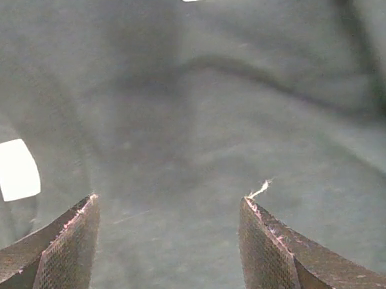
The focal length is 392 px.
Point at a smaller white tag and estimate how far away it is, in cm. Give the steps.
Pixel: (15, 168)
Edge pixels: (5, 142), (26, 197)
Apparent size = √((26 − 5)² + (197 − 142)²) = 59 px
True size ≈ 3.3 cm
Depth = focal length × true size / apparent size = 392 × 3.3 / 59 = 21.9 cm
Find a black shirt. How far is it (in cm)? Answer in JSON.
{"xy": [174, 113], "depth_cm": 19.8}
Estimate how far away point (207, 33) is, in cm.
18.3
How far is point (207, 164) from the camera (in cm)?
20.8
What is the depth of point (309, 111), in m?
0.197
